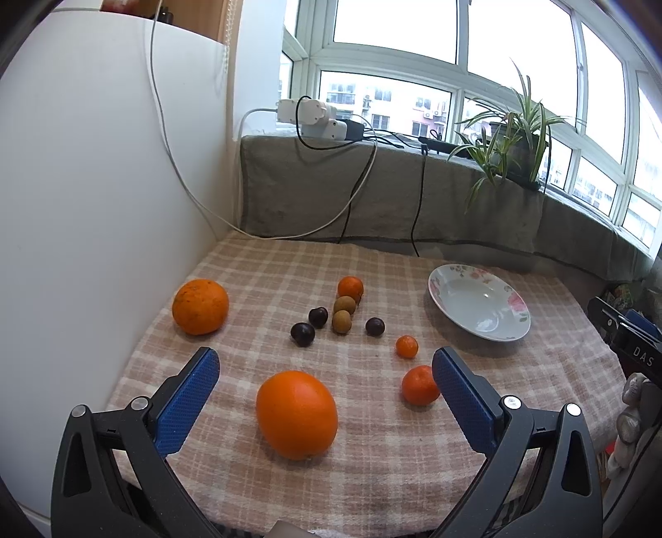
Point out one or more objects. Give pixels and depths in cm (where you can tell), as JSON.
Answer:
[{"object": "white panel", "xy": [82, 206]}, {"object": "large orange", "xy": [297, 414], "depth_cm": 15.6}, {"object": "white flowered plate", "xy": [477, 301], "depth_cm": 36.0}]

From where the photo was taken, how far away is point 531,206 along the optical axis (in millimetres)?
395

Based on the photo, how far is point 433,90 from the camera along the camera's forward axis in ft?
2.92

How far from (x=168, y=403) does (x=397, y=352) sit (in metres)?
0.26

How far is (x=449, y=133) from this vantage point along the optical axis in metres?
0.98

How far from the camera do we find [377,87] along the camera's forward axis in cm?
93.5

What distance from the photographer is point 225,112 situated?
14.92 inches

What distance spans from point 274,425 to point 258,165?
434 mm

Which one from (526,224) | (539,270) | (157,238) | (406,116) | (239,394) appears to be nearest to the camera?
(239,394)

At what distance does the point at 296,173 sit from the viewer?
1.454 ft

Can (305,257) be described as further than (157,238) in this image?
Yes

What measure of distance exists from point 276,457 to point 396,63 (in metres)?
1.30

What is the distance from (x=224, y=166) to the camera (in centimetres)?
43.1

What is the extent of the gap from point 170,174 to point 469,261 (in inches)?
23.11

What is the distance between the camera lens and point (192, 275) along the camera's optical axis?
0.37 m

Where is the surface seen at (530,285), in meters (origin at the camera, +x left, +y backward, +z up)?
(-0.447, -0.426, -0.022)

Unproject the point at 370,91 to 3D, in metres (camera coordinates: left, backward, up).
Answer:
(-0.204, -0.954, 0.863)

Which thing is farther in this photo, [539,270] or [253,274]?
[539,270]
